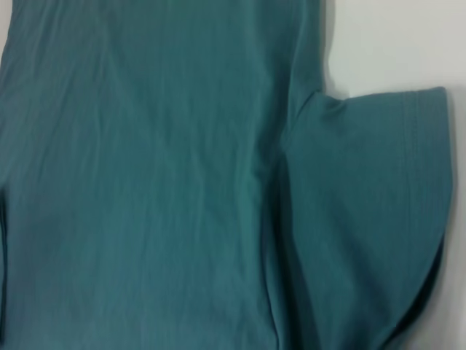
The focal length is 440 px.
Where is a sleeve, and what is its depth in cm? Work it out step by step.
Position in the image: (365, 171)
Endpoints: (282, 223), (447, 216)
Span in pixels = sqrt((447 - 282)^2 + (223 - 216)^2) = 165 px
True span: about 8.7 cm
Depth = focal length * true span / span in pixels = 440 * 8.7 / 165 = 23.2 cm
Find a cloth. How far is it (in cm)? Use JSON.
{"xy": [198, 200], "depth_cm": 30.7}
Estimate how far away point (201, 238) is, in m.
0.296
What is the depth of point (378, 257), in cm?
21.9
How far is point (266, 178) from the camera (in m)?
0.272
